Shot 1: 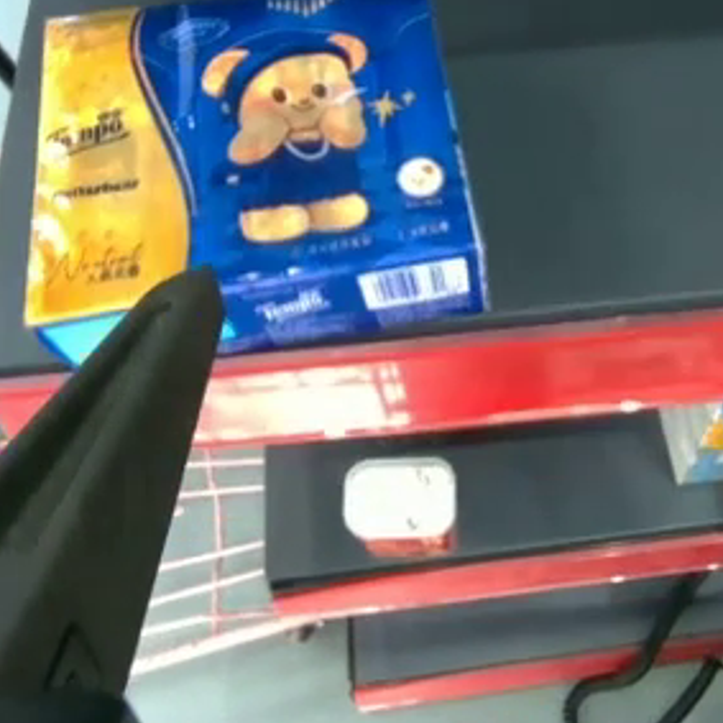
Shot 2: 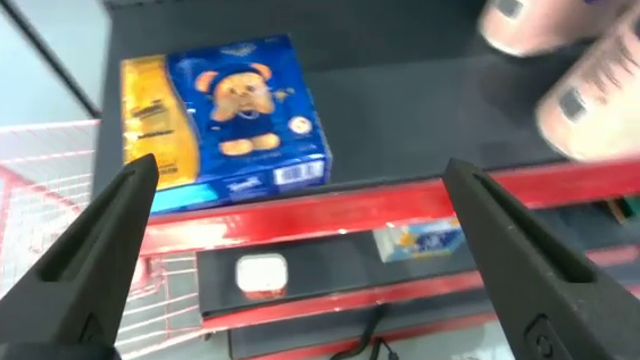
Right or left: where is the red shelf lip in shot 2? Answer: right
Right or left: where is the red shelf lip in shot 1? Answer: right
